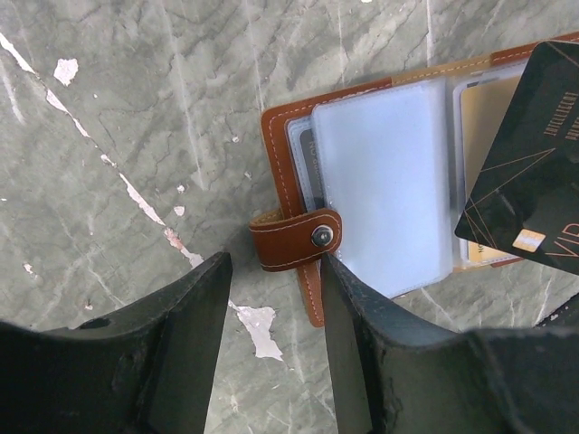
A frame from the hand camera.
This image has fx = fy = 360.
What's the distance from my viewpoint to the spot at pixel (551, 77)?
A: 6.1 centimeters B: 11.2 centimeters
B
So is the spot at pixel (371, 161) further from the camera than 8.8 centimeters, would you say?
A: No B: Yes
B
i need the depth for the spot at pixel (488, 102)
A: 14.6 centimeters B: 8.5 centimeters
A
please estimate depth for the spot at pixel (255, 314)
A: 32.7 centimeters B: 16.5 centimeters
B
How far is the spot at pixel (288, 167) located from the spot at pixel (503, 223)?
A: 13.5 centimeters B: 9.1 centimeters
B
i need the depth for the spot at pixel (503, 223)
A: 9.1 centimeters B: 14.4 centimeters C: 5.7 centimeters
B
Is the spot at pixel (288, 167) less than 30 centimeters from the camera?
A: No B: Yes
B
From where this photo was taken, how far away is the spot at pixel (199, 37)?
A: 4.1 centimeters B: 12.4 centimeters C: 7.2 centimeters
B
